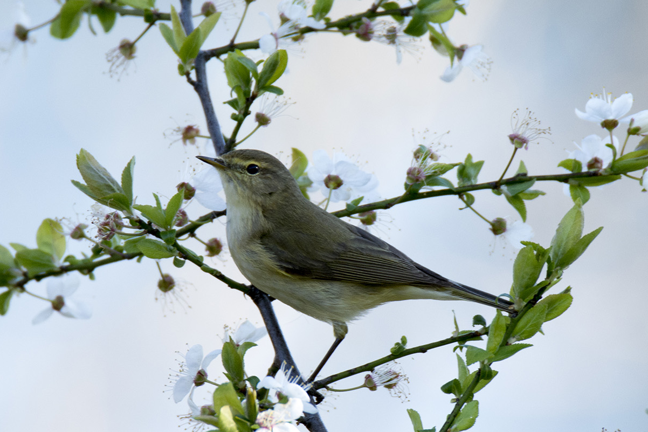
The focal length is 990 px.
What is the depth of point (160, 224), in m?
0.318
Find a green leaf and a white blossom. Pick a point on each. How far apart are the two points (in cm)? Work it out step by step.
Green leaf: at (567, 234), depth ≈ 30.5 cm
White blossom: at (277, 430), depth ≈ 28.7 cm
Difference in the image plane ≈ 10.7 cm
Depth difference = 30.5 − 28.7 = 1.8 cm
Total distance = √(difference in the image plane² + depth difference²) = √(10.7² + 1.8²) = 10.9 cm
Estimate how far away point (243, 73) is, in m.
0.346
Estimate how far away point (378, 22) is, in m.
0.374
